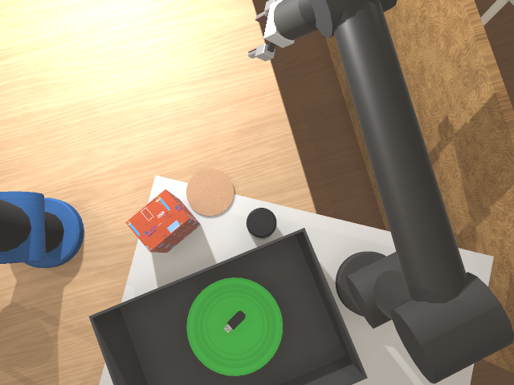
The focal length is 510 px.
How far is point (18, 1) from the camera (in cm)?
107.9
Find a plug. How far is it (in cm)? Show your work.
Pixel: (234, 321)
Edge pixels: (225, 330), (243, 313)
Apparent size = √((243 − 225)² + (330 − 313)²) = 25 px
Actual size ≈ 4.7 cm
Distance from the camera = focal length × actual size ÷ apparent size = 510 × 4.7 ÷ 25 = 95.9 cm
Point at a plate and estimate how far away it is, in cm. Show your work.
Pixel: (241, 341)
Edge pixels: (200, 292), (268, 360)
Apparent size = √((268 − 200)² + (360 − 292)²) = 96 px
Actual size ≈ 18.1 cm
Distance from the camera = focal length × actual size ÷ apparent size = 510 × 18.1 ÷ 96 = 96.2 cm
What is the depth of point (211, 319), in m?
0.991
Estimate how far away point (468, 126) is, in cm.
103.6
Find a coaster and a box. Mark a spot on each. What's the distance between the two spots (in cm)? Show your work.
Coaster: pixel (210, 192), depth ≈ 102.4 cm
Box: pixel (163, 223), depth ≈ 85.3 cm
Difference in the image plane ≈ 8.1 cm
Depth difference = 102.4 − 85.3 = 17.1 cm
Straight-line distance = √(difference in the image plane² + depth difference²) = √(8.1² + 17.1²) = 18.9 cm
